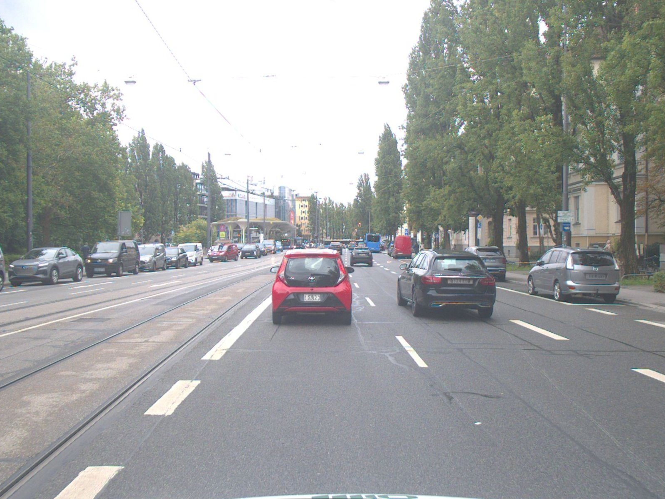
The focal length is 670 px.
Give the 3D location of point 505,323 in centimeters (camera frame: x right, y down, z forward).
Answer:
(357, 146, 1388)

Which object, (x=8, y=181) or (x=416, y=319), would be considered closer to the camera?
(x=416, y=319)

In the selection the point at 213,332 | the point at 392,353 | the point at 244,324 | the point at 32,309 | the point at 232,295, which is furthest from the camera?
the point at 232,295

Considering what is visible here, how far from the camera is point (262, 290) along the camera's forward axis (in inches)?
929

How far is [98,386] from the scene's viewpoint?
289 inches

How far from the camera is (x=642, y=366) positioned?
905cm

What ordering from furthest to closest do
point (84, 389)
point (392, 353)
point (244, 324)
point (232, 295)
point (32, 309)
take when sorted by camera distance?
point (232, 295) → point (32, 309) → point (244, 324) → point (392, 353) → point (84, 389)

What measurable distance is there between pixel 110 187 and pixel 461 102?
40365 mm

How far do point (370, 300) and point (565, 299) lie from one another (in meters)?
6.18

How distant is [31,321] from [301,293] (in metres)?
5.77

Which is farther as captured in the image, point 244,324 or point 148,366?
point 244,324

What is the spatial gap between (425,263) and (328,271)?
7.24 ft

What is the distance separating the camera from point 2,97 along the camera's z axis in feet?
133

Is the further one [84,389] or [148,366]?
[148,366]

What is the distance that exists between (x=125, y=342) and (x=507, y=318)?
27.4ft

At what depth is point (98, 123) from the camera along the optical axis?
228 feet

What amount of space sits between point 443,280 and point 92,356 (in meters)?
7.33

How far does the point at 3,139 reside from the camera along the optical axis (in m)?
42.4

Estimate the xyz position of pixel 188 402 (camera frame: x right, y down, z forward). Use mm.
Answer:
(-1420, 1433, 6594)

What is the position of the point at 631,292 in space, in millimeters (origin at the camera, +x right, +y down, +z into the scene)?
(10063, 1383, 22652)

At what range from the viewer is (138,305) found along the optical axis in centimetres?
1714

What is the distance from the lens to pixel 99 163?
63362 mm

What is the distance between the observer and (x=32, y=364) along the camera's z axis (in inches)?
349
